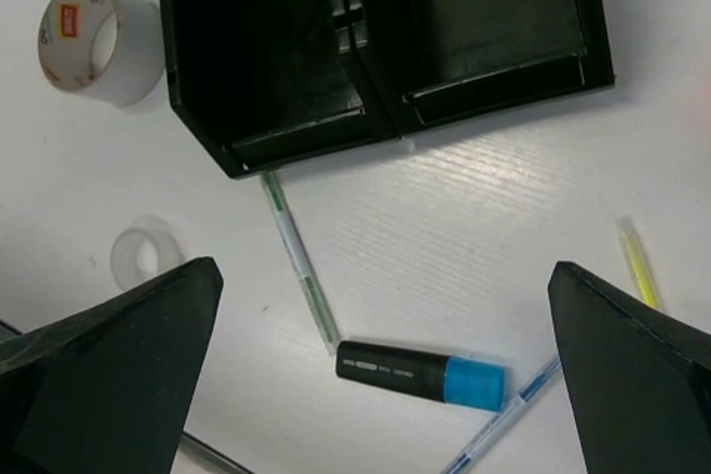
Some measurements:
### How far does the beige tape roll at (80, 17) sit from the gripper fingertips? (in mm) Format: JSON
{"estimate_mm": 417}

### would 40 millimetres of forward travel leave the gripper short of the blue-capped marker at (448, 379)
Format: JSON
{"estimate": true}

### In the approach direction, what's the distance between the fingertips and the blue pen at (520, 403)? (in mm) Format: JSON
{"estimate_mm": 42}

### What left-right shift would put the TCP in line with the blue pen at (520, 403)? (in mm) Format: JSON Use signs: + is right.
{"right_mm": 71}

### The green pen at (296, 254): nearer than 170 millimetres to the end effector's fingertips? Format: JSON
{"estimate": false}

